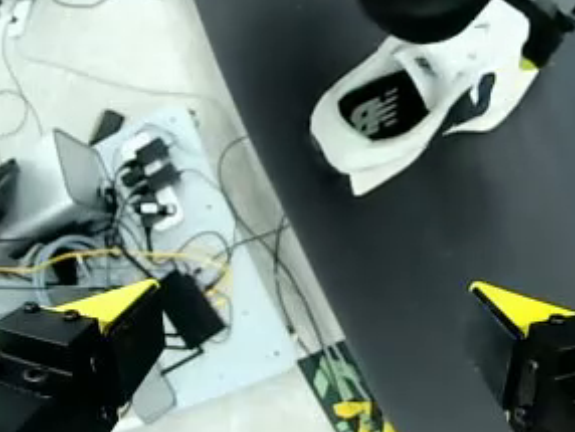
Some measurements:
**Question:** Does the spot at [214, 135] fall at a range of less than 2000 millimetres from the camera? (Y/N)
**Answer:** Y.

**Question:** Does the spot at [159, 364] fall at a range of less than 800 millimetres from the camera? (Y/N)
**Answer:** N.

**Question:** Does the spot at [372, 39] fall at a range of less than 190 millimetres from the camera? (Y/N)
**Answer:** N.

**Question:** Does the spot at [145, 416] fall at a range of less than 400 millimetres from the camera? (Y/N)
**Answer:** N.

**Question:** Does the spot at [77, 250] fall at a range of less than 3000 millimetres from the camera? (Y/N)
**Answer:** Y.

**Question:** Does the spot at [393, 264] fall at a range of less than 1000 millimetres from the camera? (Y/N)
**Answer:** Y.

